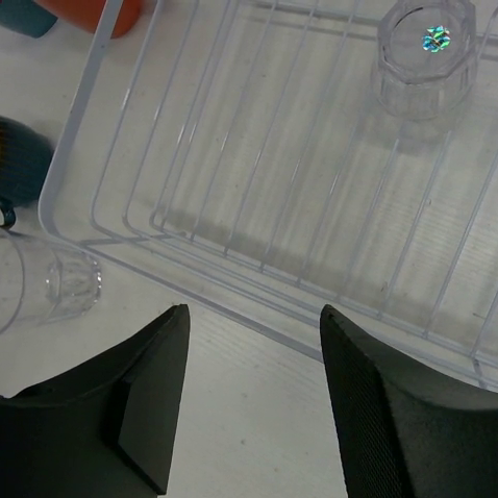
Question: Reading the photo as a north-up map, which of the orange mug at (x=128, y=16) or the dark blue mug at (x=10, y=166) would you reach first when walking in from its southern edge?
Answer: the dark blue mug

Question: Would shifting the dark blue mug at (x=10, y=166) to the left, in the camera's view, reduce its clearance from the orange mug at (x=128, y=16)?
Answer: no

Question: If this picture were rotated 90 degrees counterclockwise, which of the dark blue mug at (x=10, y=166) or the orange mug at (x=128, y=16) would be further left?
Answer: the orange mug

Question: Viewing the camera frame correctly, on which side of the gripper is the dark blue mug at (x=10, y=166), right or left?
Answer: left

